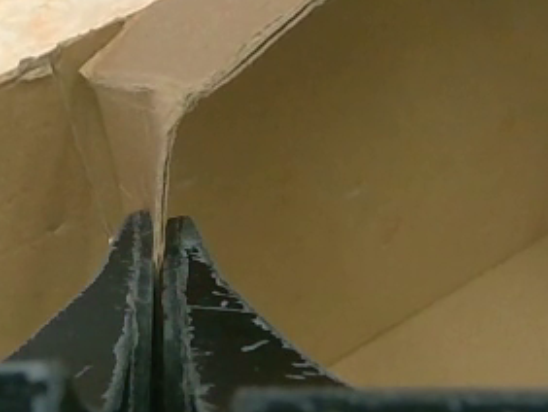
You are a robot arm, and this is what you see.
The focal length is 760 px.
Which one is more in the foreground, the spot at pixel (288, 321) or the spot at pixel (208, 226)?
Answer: the spot at pixel (208, 226)
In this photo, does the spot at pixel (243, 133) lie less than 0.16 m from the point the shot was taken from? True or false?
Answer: false
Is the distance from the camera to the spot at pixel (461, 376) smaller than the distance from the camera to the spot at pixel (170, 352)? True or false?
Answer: false
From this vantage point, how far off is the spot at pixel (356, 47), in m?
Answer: 0.209 m
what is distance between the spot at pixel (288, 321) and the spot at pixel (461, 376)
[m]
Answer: 0.077 m
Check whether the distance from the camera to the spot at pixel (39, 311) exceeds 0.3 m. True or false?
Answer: false
